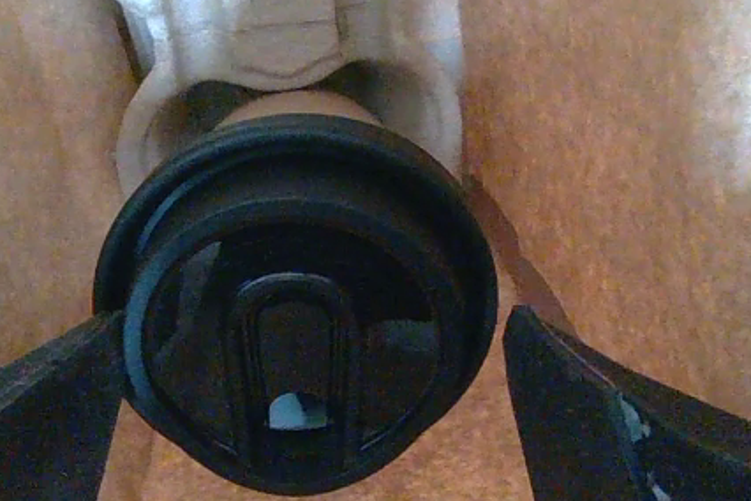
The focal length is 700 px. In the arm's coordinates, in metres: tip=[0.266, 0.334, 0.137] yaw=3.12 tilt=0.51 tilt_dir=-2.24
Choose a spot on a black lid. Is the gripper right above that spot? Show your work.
Black lid: at (298, 274)
Spot straight below the gripper: (315, 322)
Gap right in the image ≈ -0.006 m
Gap up in the image ≈ 0.018 m
Image right, in the arm's axes = (cos(yaw), sin(yaw)) = (cos(3.12), sin(3.12)) = (-1.000, 0.022)
Image up, in the arm's axes = (-sin(yaw), cos(yaw)) = (-0.022, -1.000)
Move = gap right * image right + gap up * image up = -0.006 * (-1.000, 0.022) + 0.018 * (-0.022, -1.000) = (0.006, -0.018) m
New position = tip + move = (0.266, 0.334) + (0.006, -0.018) = (0.272, 0.316) m
Distance to move = sqrt(0.006^2 + (-0.018)^2) = 0.019 m
Lined up (within 0.02 m)? 0.019 < 0.02, so yes
